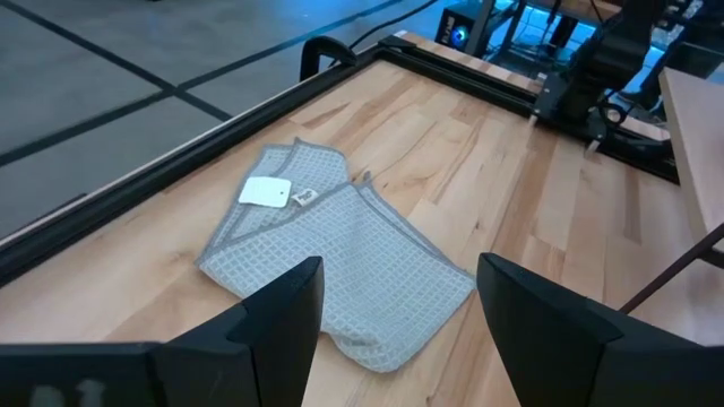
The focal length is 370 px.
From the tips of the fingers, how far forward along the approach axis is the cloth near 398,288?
7.7in

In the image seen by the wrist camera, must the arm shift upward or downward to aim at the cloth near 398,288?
Down

